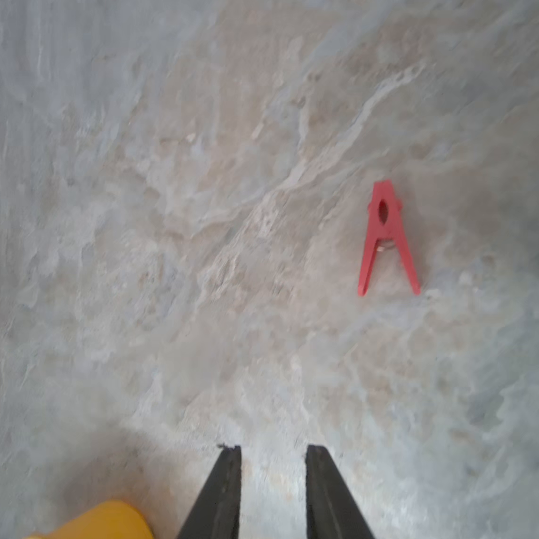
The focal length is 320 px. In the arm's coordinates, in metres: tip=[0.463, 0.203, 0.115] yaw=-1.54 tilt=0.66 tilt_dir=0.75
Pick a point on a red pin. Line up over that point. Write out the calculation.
Red pin: at (388, 229)
Spot straight below the gripper: (351, 377)
Error right in the picture ≈ 0.022 m
Error up in the picture ≈ 0.074 m
Picture right, in the arm's axes = (cos(yaw), sin(yaw)) = (cos(-1.54), sin(-1.54)) = (0.031, -1.000)
Picture up, in the arm's axes = (-sin(yaw), cos(yaw)) = (1.000, 0.031)
Move = error right × picture right + error up × picture up = 0.022 × (0.031, -1.000) + 0.074 × (1.000, 0.031) = (0.075, -0.020) m
New position = tip + move = (0.463, 0.203) + (0.075, -0.020) = (0.538, 0.183) m
Distance to move = √(0.075² + (-0.020)²) = 0.078 m
Lined up to begin with (within 0.02 m)? 0.078 ≥ 0.02, so no
